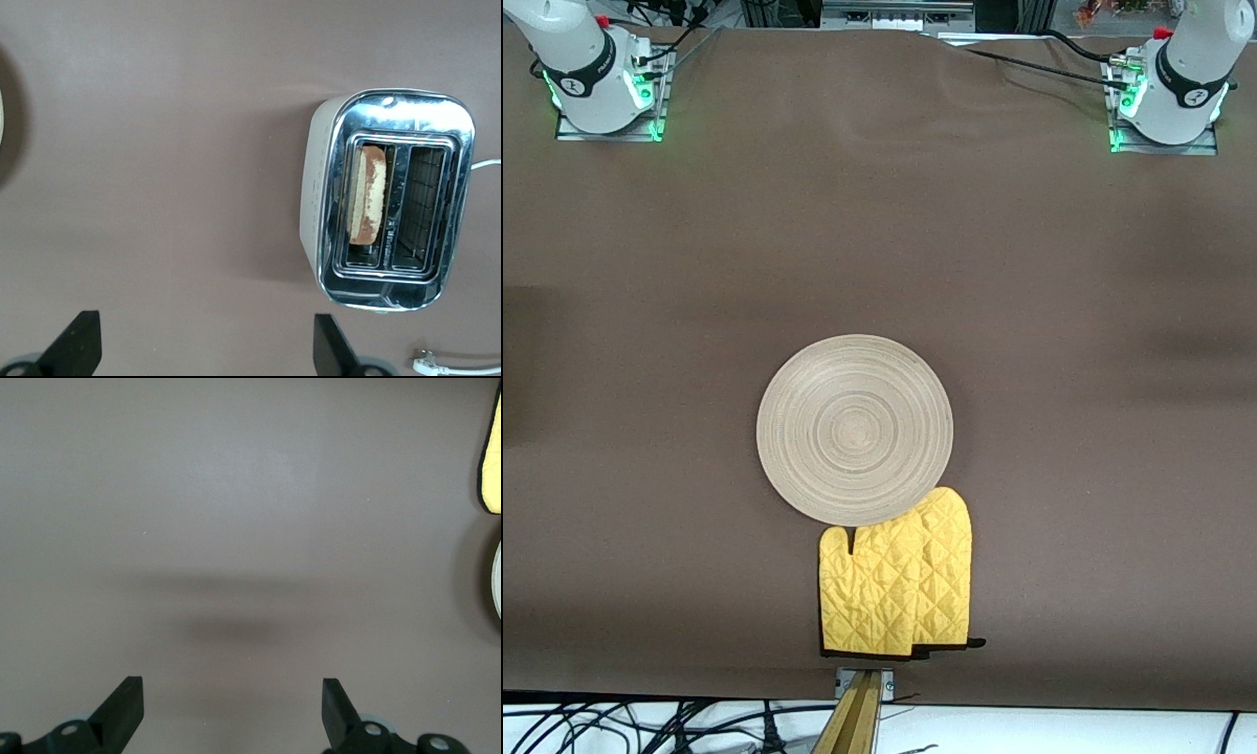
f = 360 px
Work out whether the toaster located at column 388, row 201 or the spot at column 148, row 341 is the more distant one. the spot at column 148, row 341
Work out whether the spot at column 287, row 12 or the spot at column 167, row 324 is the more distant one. the spot at column 167, row 324
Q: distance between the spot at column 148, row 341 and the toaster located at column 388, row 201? 477 mm
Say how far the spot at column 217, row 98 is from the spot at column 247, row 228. 209 mm
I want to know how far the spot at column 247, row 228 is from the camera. 589 mm
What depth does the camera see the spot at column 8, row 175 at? 573 mm
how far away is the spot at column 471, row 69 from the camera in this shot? 543 mm
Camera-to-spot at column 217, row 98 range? 550 mm
